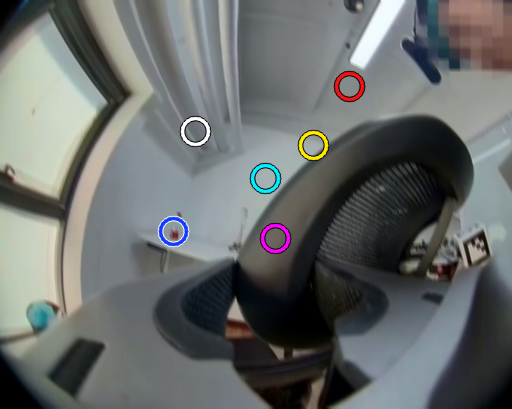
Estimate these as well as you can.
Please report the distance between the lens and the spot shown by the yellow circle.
The depth is 5.6 feet.
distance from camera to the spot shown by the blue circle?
It's 3.1 feet away.
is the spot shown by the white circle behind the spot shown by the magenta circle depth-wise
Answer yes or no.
Yes
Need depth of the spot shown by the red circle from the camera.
It's roughly 4.6 feet from the lens.
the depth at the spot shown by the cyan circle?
Roughly 5.2 feet.
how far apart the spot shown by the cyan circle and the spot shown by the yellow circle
Just about 2.9 feet.
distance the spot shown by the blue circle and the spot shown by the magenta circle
About 3.6 feet apart.
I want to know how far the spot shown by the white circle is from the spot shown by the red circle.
My estimate is 7.9 feet.
